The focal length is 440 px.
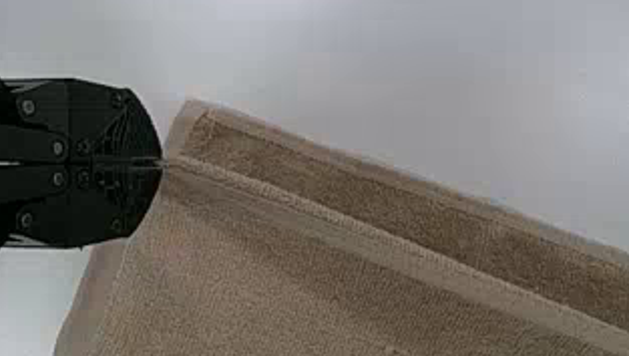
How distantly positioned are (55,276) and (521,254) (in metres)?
0.274

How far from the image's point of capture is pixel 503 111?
27.5cm

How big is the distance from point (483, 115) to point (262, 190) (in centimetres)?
14.5

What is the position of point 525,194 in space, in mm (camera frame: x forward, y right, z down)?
(266, 128, 10)

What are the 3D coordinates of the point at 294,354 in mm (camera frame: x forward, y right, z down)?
(246, -11, 99)

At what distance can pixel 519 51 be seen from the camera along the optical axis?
28.2 cm

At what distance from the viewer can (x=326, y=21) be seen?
28.3 centimetres

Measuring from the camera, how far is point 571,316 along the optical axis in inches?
9.77

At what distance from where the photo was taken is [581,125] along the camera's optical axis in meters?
0.274

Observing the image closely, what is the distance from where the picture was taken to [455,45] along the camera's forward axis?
11.10 inches

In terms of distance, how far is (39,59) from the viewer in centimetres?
27.4

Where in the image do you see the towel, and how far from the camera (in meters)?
(302, 306), 0.250 meters

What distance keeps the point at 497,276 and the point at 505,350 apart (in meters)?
0.040

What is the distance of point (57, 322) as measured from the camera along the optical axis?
0.248m

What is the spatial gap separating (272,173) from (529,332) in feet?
0.562
